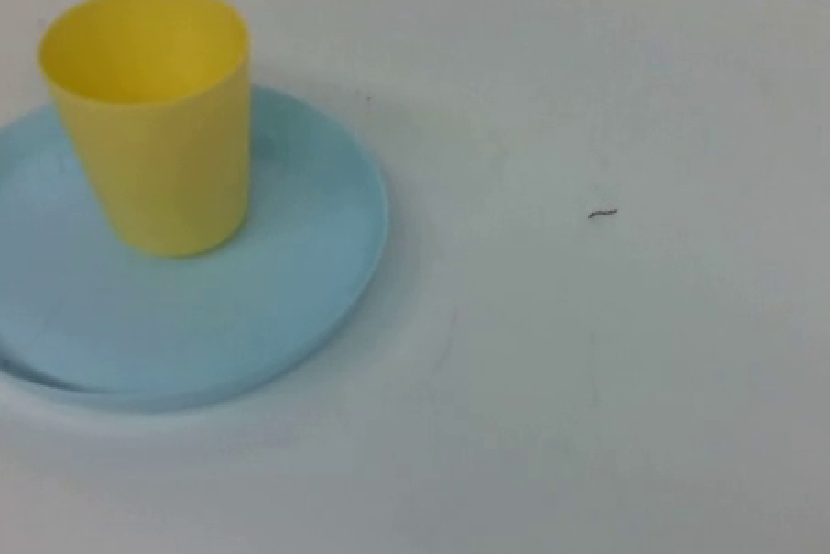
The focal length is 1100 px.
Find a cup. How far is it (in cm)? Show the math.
Position in the image: (156, 120)
Edge pixels: (61, 121), (250, 121)
Apparent span = 250 - 61 = 189 px
True span ≈ 6.9 cm
Depth = focal length × true span / apparent span = 1100 × 6.9 / 189 = 40.2 cm
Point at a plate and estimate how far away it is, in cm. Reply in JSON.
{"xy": [46, 305], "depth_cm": 44.0}
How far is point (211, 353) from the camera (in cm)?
42.4
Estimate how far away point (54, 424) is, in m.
0.405
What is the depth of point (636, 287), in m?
0.443
